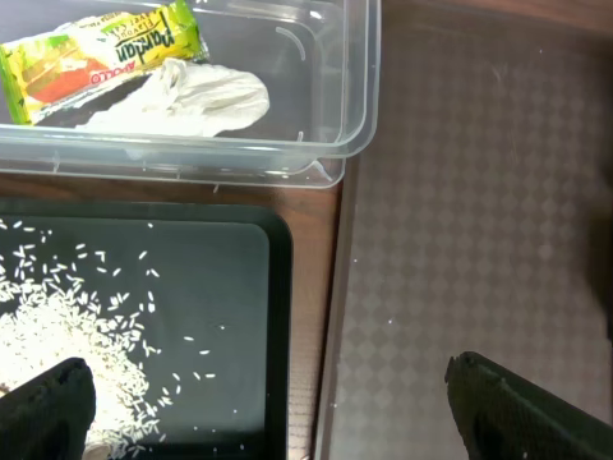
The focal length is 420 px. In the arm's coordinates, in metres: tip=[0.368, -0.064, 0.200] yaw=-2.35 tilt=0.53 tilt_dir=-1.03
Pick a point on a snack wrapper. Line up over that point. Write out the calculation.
Snack wrapper: at (67, 64)
Where the gripper would land: (226, 294)
Error right in the picture ≈ -0.108 m
Error up in the picture ≈ 0.153 m
Picture right, in the arm's axes = (cos(yaw), sin(yaw)) = (cos(-2.35), sin(-2.35)) = (-0.703, -0.711)
Picture up, in the arm's axes = (-sin(yaw), cos(yaw)) = (0.711, -0.703)
Move = error right × picture right + error up × picture up = -0.108 × (-0.703, -0.711) + 0.153 × (0.711, -0.703) = (0.185, -0.031) m
Target = tip + move = (0.368, -0.064) + (0.185, -0.031) = (0.553, -0.095) m
Length of the move = √(0.185² + (-0.031)²) = 0.188 m
Lined up before the move (within 0.02 m)? 0.188 ≥ 0.02, so no
